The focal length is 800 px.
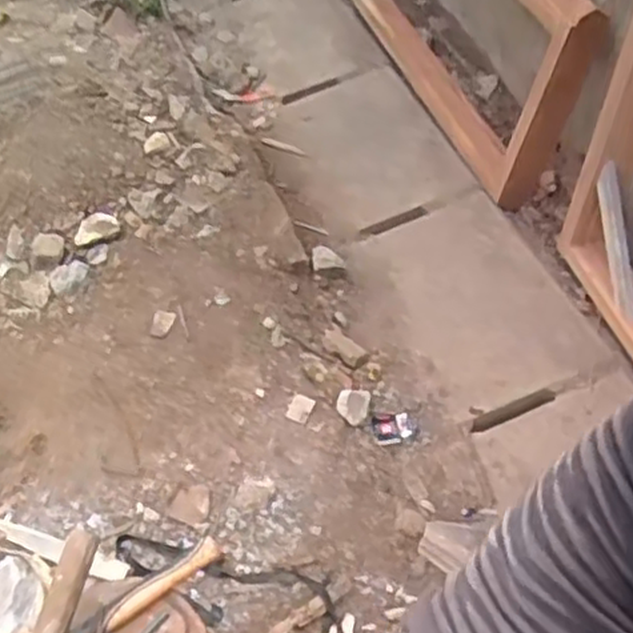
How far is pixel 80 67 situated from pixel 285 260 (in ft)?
2.940

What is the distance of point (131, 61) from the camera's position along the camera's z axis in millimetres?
2334

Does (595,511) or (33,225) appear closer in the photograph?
(595,511)

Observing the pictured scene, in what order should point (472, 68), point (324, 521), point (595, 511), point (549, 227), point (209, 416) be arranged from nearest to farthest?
point (595, 511), point (324, 521), point (209, 416), point (549, 227), point (472, 68)

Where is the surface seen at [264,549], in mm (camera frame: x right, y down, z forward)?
(-96, 431, 1466)

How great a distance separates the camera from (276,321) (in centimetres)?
180.3

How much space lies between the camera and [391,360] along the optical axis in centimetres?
182.6

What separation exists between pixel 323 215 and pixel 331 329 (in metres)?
0.393

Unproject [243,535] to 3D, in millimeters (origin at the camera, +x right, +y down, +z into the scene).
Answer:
(-137, 410, 1485)

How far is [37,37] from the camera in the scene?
237.0 centimetres

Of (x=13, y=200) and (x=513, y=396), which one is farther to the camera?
(x=13, y=200)

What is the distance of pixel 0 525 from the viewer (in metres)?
1.591

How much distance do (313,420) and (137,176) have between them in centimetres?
78.3

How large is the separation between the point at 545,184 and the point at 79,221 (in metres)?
1.198

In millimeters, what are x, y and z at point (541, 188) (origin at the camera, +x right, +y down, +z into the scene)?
(595, -338, 2125)

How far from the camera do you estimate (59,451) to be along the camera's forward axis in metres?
1.624

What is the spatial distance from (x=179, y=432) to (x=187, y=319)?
0.933 feet

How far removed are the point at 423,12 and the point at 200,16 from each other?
753 mm

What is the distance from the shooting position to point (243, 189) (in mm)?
1992

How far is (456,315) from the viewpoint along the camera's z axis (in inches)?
74.32

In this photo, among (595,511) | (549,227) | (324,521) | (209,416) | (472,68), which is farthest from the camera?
(472,68)

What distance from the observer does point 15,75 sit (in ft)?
7.472

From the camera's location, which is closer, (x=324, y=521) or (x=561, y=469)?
(x=561, y=469)
